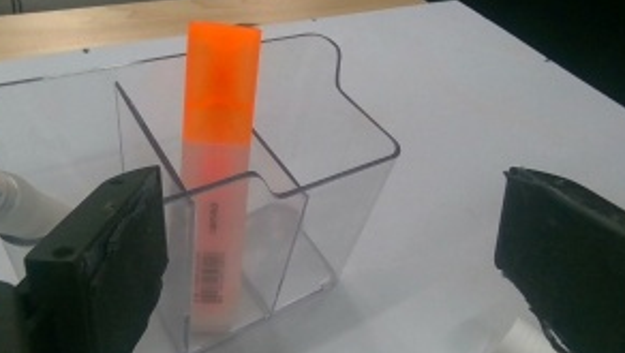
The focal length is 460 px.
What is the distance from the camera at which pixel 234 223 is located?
0.438 ft

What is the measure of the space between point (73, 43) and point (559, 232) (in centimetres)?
37.9

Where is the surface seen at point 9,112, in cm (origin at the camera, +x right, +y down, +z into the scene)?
(-8.9, -1.9, 13.1)

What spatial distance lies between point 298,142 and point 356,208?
4.7 centimetres

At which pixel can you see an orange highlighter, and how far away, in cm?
(221, 135), 15.5 cm

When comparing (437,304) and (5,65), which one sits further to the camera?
(5,65)

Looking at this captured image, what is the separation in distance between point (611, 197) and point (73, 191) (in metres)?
0.33

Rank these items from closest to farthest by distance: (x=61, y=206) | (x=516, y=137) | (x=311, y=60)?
(x=61, y=206) < (x=311, y=60) < (x=516, y=137)

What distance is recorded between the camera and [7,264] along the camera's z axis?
193 mm

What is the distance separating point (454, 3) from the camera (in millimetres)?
532

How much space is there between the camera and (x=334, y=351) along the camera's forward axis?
199mm

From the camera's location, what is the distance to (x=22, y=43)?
34.4 centimetres

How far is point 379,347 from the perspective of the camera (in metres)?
0.21

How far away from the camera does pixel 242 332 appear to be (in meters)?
0.20

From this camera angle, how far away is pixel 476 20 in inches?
20.07

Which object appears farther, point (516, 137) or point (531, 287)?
point (516, 137)

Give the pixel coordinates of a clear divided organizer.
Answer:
(345, 159)

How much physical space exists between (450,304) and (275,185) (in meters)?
0.12

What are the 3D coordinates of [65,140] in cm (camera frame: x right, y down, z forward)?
(-8.2, -1.2, 14.8)
